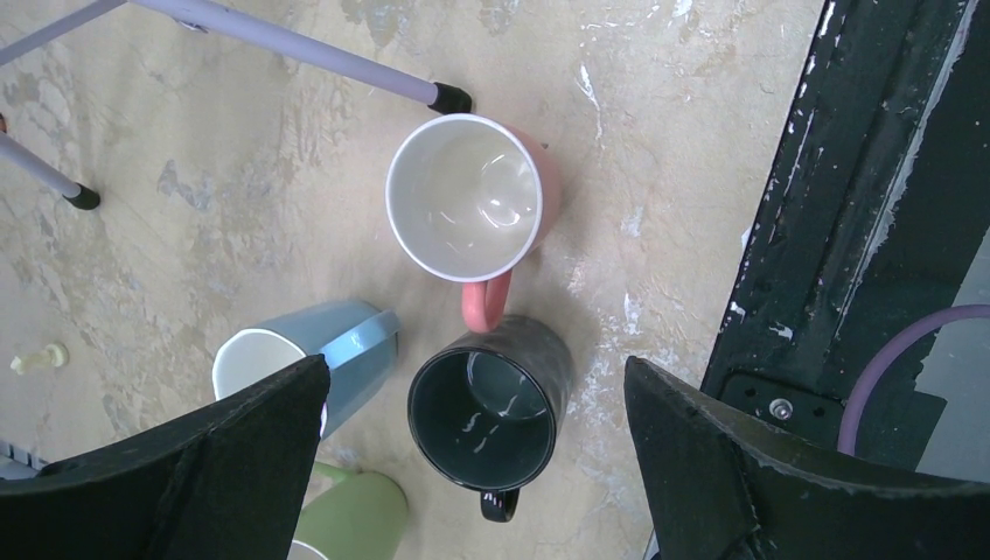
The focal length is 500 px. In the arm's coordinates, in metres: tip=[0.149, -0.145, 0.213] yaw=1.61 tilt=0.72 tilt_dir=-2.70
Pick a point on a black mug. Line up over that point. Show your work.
Black mug: pixel (489, 391)
Going straight down, the gripper lands at: (585, 267)
Error right in the picture ~ -0.065 m
Error up in the picture ~ -0.096 m
Picture right, in the arm's axes = (cos(yaw), sin(yaw)) = (cos(1.61), sin(1.61)) = (-0.039, 0.999)
Picture up, in the arm's axes = (-sin(yaw), cos(yaw)) = (-0.999, -0.039)
Move = error right * picture right + error up * picture up = -0.065 * (-0.039, 0.999) + (-0.096) * (-0.999, -0.039) = (0.098, -0.061) m
New position = tip + move = (0.149, -0.145) + (0.098, -0.061) = (0.247, -0.206) m
Distance to move = sqrt(0.098**2 + (-0.061)**2) = 0.115 m
Already lined up (within 0.02 m)? 0.115 >= 0.02, so no
